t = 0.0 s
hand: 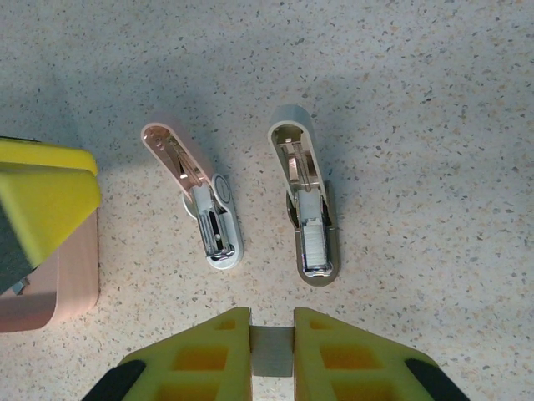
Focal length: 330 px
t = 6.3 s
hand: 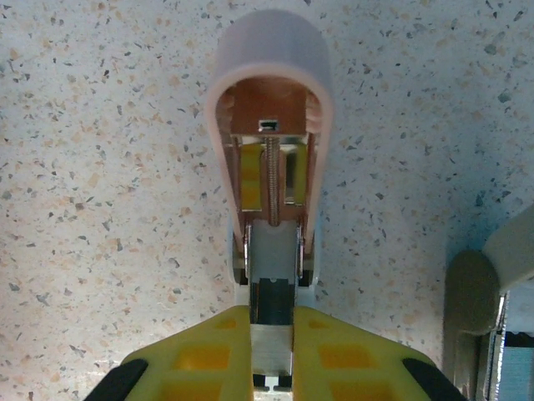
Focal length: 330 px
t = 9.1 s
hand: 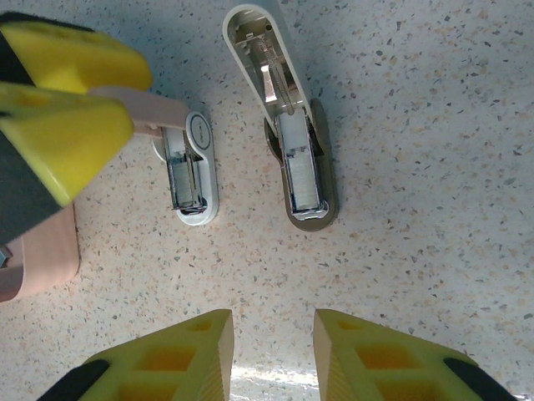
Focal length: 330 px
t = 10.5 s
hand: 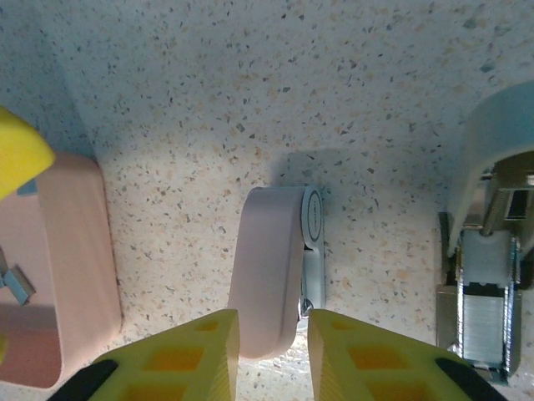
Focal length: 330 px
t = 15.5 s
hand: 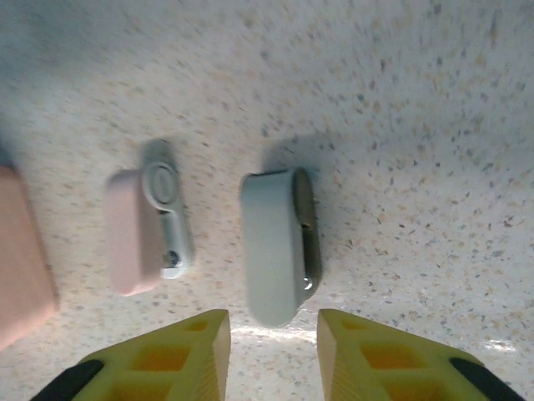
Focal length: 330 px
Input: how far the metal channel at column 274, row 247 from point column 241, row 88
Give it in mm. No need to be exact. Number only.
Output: 84
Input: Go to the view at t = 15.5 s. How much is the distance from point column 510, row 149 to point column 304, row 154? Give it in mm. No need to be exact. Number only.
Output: 84
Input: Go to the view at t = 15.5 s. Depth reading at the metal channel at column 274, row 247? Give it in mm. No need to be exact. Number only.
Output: 131
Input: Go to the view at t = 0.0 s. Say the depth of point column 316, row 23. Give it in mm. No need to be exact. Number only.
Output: 242
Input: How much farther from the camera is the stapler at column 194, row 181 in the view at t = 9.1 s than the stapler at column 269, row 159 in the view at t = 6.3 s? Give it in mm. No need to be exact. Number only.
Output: 117
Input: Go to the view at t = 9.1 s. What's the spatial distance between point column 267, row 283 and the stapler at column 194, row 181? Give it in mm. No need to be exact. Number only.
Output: 73
